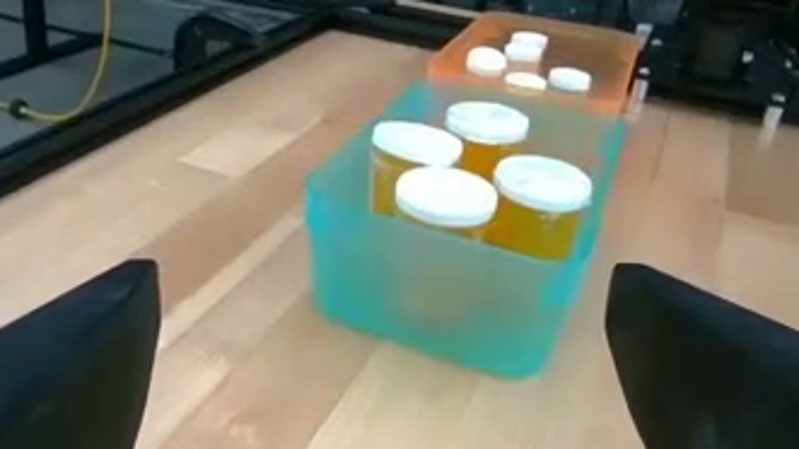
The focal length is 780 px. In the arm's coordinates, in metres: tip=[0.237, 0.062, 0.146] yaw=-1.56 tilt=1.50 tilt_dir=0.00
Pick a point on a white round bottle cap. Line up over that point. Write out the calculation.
White round bottle cap: at (411, 141)
Spot straight below the gripper: below the image
Offset right in the image: about 0.047 m
Offset up in the image: about 0.274 m
Image right, in the arm's axes = (cos(yaw), sin(yaw)) = (cos(-1.56), sin(-1.56)) = (0.011, -1.000)
Image up, in the arm's axes = (-sin(yaw), cos(yaw)) = (1.000, 0.011)
Move = offset right * image right + offset up * image up = 0.047 * (0.011, -1.000) + 0.274 * (1.000, 0.011) = (0.275, -0.044) m
Target = tip + move = (0.237, 0.062) + (0.275, -0.044) = (0.512, 0.018) m
Distance to move = sqrt(0.275^2 + (-0.044)^2) = 0.278 m
Lined up already (within 0.02 m)? 0.278 >= 0.02, so no
